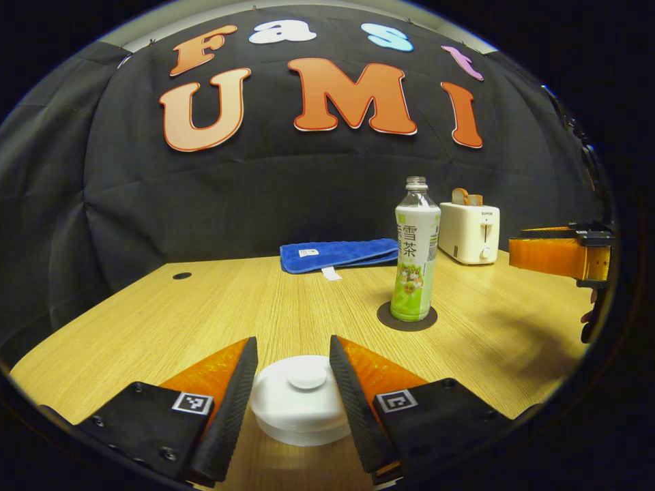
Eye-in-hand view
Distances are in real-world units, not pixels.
Straight-line distance, the point at (437,322) to the point at (258,176)?
=> Looks like 58.4 centimetres.
I'd like to know how much farther the point at (258,176) is than the point at (437,322) from where the camera is.
=> By about 28.5 centimetres.
distance from camera to the point at (233,92)?
=> Close to 46.5 centimetres.
The point at (463,267) is how far from the camera?
=> Around 48.6 centimetres.
Tell me the distance between the point at (233,92) and the point at (121,313).
=> My estimate is 74.2 centimetres.
Camera distance of the point at (153,243)?
=> Its depth is about 56.2 centimetres.
how far away is the point at (121,313) from the camera in this shot
=> It's 27.1 centimetres away.
the depth at the point at (140,323)?
=> I'd say 25.9 centimetres.
